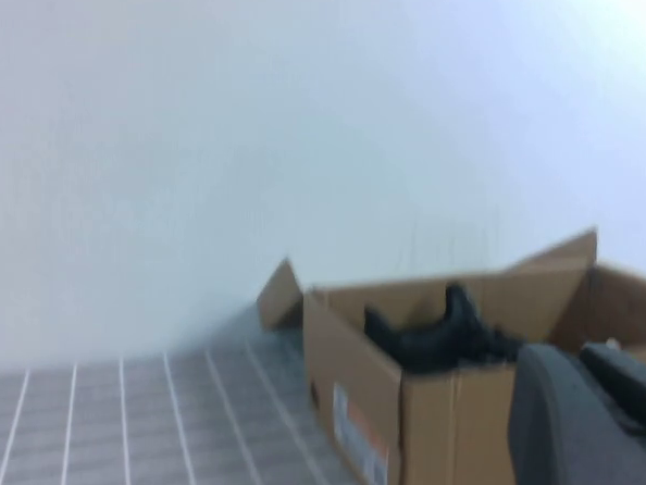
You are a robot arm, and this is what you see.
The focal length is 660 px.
[request] What is the distance between the camera and the box at x=351, y=393? I need it in centimeters.
[reply] 49.9
[request] Which would the camera see as farther away: the shoe at x=438, y=331 or the surface at x=286, y=27?
[reply] surface at x=286, y=27
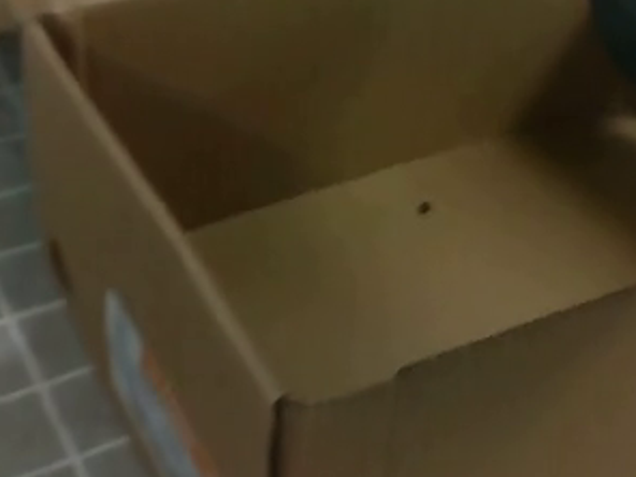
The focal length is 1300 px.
[request] What is the distance between the camera and the surface at x=557, y=84? I need it in centimeters.
[reply] 62.4
[request] Which would the camera see as farther away: the surface at x=22, y=164 or the box at x=385, y=450?
[reply] surface at x=22, y=164
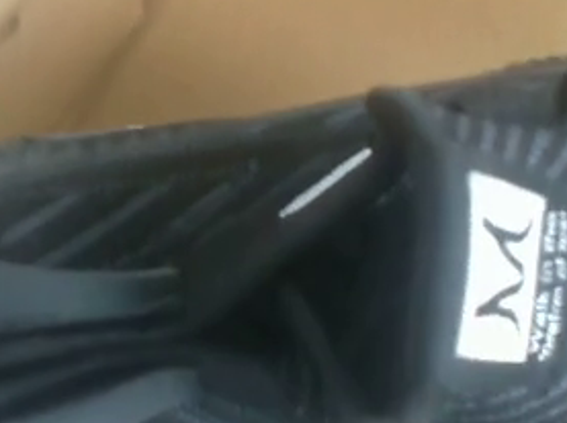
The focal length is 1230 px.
[request] What is the distance between the camera and the shoe at x=545, y=301? I need it in centimeters.
[reply] 18.6
[request] Which would the camera see as farther away: the surface at x=522, y=182 or the surface at x=105, y=80?
[reply] surface at x=105, y=80
